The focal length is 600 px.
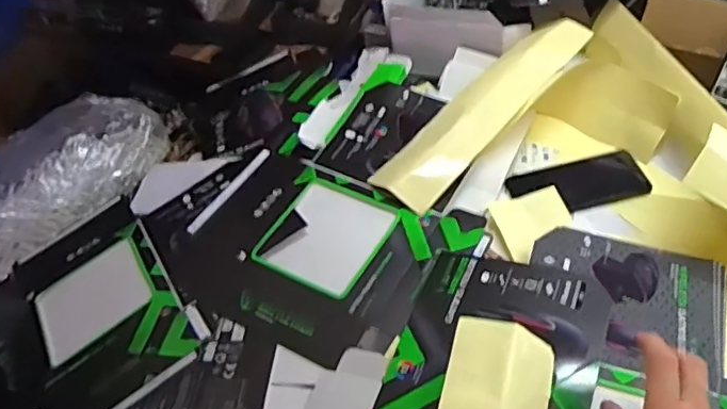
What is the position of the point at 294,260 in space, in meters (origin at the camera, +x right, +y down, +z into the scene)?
(-0.073, 0.061, 0.665)

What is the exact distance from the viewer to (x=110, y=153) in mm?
863

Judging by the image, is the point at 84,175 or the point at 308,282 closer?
the point at 308,282

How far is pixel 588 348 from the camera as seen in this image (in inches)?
19.75

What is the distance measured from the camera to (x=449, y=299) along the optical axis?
0.583 metres

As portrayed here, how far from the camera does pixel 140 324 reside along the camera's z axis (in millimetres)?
657

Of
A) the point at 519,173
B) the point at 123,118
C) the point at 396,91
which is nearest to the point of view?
the point at 519,173

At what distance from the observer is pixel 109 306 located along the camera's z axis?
689 mm

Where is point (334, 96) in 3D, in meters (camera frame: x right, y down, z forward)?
(-0.039, -0.151, 0.852)

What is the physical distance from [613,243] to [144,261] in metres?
0.525

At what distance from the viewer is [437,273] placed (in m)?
0.614

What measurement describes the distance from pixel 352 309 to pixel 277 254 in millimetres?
115

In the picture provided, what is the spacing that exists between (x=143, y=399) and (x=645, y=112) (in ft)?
2.109

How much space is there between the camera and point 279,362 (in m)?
0.596

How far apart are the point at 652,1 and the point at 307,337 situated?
22.67 inches

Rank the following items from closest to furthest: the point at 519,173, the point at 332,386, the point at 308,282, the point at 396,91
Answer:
the point at 332,386, the point at 308,282, the point at 519,173, the point at 396,91

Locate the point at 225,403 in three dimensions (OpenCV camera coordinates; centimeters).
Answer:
(-12.7, 18.6, 58.1)

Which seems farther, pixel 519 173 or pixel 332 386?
pixel 519 173

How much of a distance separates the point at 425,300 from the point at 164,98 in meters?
0.754

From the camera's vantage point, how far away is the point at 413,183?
0.687 m

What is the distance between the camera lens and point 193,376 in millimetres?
606

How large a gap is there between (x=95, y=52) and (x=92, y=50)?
0.016 metres

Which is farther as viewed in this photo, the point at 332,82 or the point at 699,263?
the point at 332,82
